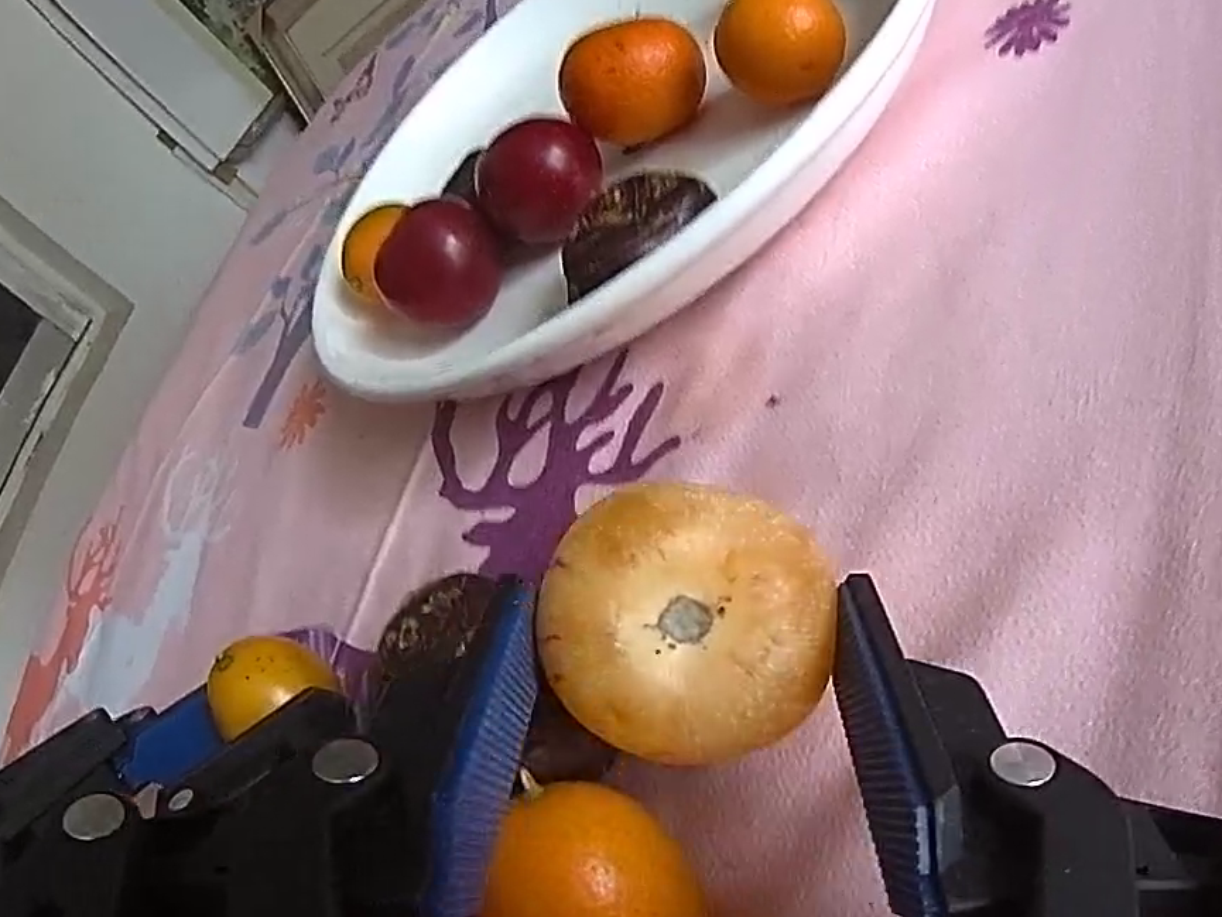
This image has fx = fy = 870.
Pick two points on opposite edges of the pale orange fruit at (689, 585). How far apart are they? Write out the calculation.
Physical size ≈ 3.9 cm
Edge pixels: (675, 766), (697, 484)
Size in the image = √((697 - 675)² + (766 - 484)²) = 283 px
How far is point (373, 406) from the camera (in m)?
0.305
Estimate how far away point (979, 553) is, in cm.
14.1
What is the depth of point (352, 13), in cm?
128.6
